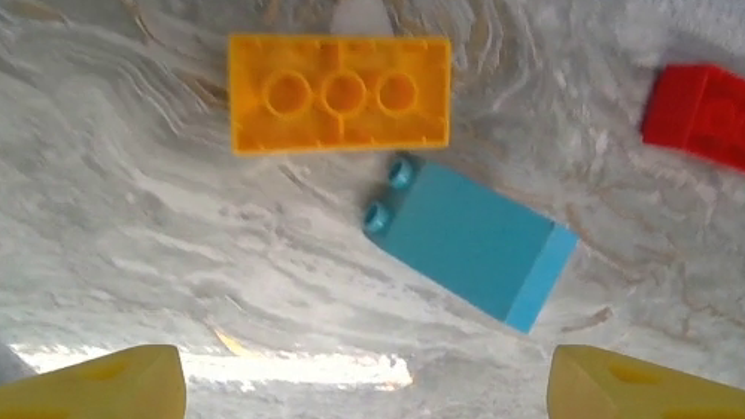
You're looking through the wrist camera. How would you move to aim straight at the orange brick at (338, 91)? Left 0.8 cm, then up 1.7 cm
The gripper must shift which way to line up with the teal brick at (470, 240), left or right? Right
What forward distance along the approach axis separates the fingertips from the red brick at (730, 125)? About 12.7 cm
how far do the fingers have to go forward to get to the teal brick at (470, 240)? About 7.4 cm
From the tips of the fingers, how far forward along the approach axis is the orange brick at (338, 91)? About 8.8 cm
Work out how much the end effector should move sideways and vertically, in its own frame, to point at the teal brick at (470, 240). Right 3.0 cm, then down 2.3 cm
